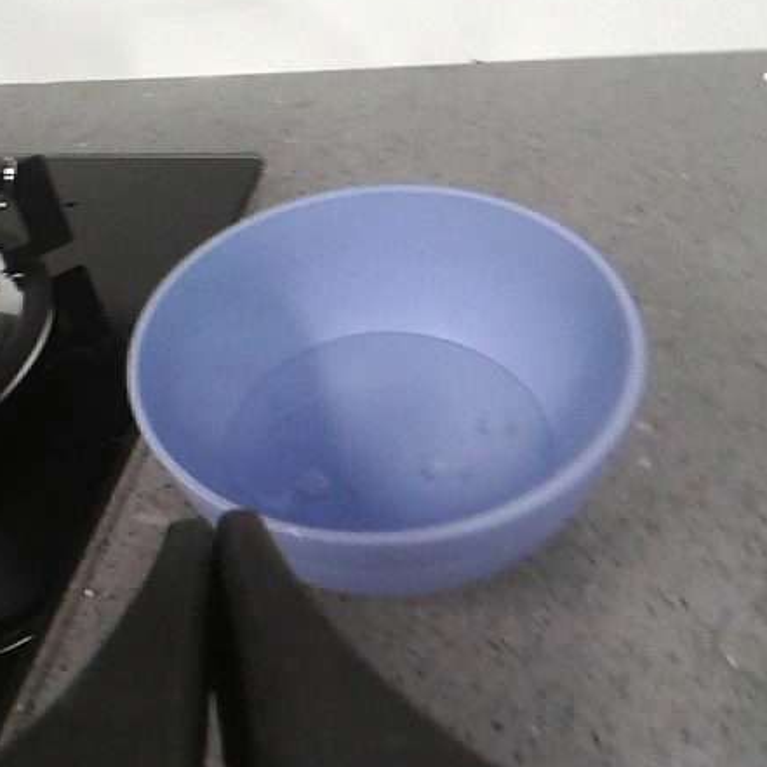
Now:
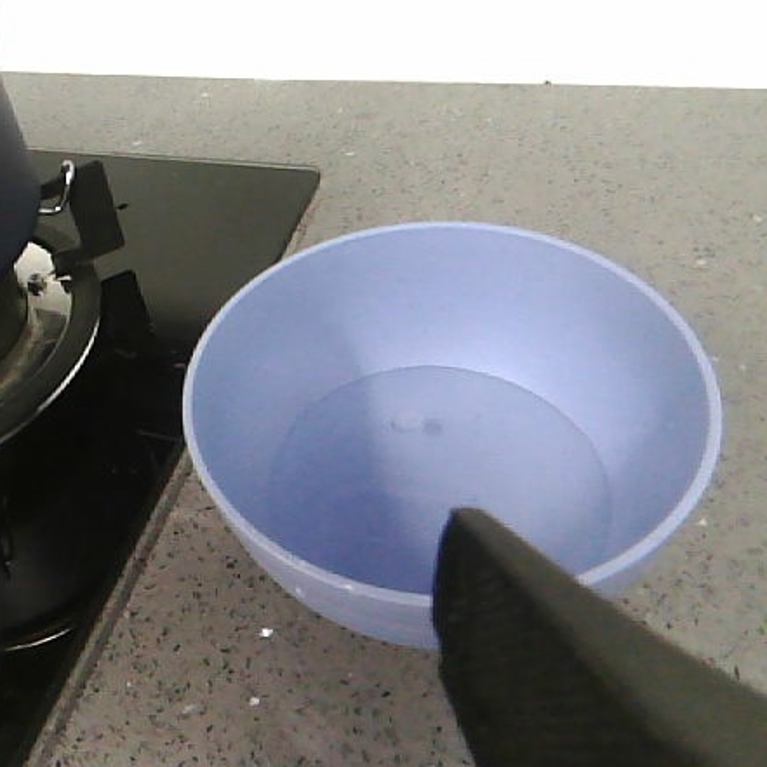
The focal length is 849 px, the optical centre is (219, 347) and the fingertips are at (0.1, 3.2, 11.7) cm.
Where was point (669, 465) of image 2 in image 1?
[598, 399]
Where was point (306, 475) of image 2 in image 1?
[260, 444]
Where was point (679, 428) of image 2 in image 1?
[609, 370]
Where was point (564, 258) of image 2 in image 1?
[491, 214]
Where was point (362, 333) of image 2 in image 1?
[306, 302]
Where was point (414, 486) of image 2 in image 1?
[365, 446]
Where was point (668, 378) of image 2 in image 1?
[598, 322]
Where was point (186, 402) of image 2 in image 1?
[132, 377]
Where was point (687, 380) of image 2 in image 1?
[609, 316]
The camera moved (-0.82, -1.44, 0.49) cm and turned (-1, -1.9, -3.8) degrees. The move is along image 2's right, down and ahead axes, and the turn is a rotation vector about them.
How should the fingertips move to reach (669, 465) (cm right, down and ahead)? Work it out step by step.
Match in image 1: (598, 399)
Lens distortion: small
With the camera's turn undone = (598, 399) rotated by (1, 1.9, 3.8) degrees = (628, 411)
Parallax in y = 411 − 465 = -54 px
Pixels from centre = 411 − 347 = 64 px
Depth = (focal length × move down − pixels from centre × move ahead) ÷ parallax = (849 × (-1.44) − 64 × 0.49) ÷ (-54) = (-1222.56 − 31.36) ÷ (-54) = -1253.92 ÷ (-54) = 23.2 cm
Right of the camera = (x − centre x) × depth ÷ focal length = (669 − 219) × 23.2 ÷ 849 = 12.3 cm
Down from the camera = (y − centre y) × depth ÷ focal length = (465 − 347) × 23.2 ÷ 849 = 3.2 cm
From the fingertips = (right, down, depth) − fingertips = (12.3, 3.2, 23.2) − (0.1, 3.2, 11.7) = (12.2, 0.0, 11.5) cm
Would closing now pinch that exact spot? no
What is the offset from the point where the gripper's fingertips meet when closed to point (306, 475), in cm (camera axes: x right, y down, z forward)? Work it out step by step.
Match in image 1: (260, 444)
Lens distortion: small
With the camera's turn undone = (260, 444) rotated by (1, 1.9, 3.8) degrees = (282, 433)
Parallax in y = 433 − 475 = -42 px
Pixels from centre = 433 − 347 = 86 px
Depth = (focal length × move down − pixels from centre × move ahead) ÷ parallax = (849 × (-1.44) − 86 × 0.49) ÷ (-42) = (-1222.56 − 42.14) ÷ (-42) = -1264.7 ÷ (-42) = 30.1 cm
Right of the camera = (x − centre x) × depth ÷ focal length = (306 − 219) × 30.1 ÷ 849 = 3.1 cm
Down from the camera = (y − centre y) × depth ÷ focal length = (475 − 347) × 30.1 ÷ 849 = 4.5 cm
From the fingertips = (right, down, depth) − fingertips = (3.1, 4.5, 30.1) − (0.1, 3.2, 11.7) = (3.0, 1.3, 18.4) cm
Would closing now pinch that exact spot? no
